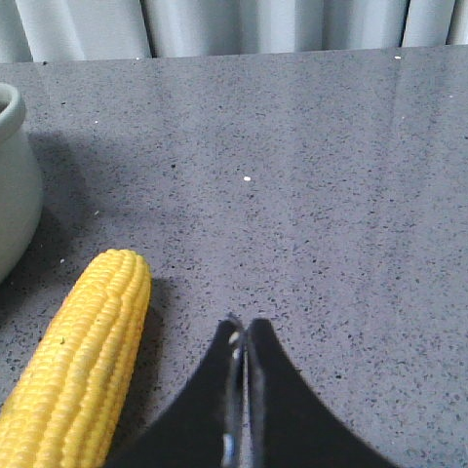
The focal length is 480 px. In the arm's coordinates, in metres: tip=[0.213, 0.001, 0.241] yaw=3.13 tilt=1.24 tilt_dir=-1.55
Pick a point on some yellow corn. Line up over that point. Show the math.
Yellow corn: at (57, 421)
Going straight down, the gripper lands: below the image
Offset right in the image ≈ -0.083 m
Offset up in the image ≈ 0.029 m
Image right, in the arm's axes = (cos(yaw), sin(yaw)) = (cos(3.13), sin(3.13)) = (-1.000, 0.012)
Image up, in the arm's axes = (-sin(yaw), cos(yaw)) = (-0.012, -1.000)
Move = offset right * image right + offset up * image up = -0.083 * (-1.000, 0.012) + 0.029 * (-0.012, -1.000) = (0.083, -0.030) m
Goal = tip + move = (0.213, 0.001) + (0.083, -0.030) = (0.296, -0.029) m
Length of the move = sqrt(0.083^2 + (-0.030)^2) = 0.088 m
Already lined up (within 0.02 m)? 0.088 >= 0.02, so no
